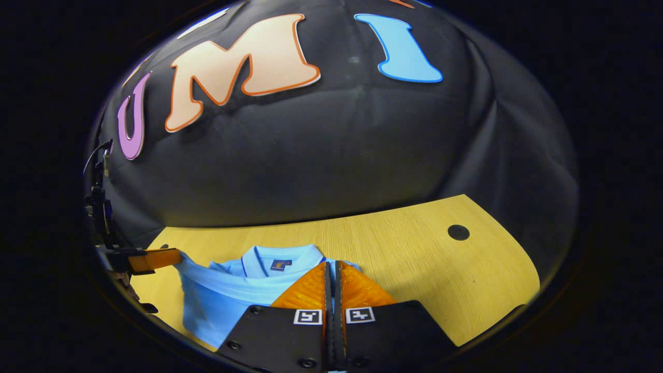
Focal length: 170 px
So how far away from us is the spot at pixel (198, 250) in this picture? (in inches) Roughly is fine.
12
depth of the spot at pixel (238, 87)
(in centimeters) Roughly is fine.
21
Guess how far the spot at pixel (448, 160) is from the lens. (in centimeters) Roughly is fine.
36
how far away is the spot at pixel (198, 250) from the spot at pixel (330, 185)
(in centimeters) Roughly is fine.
42
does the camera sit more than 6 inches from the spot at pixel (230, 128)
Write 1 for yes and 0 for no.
1
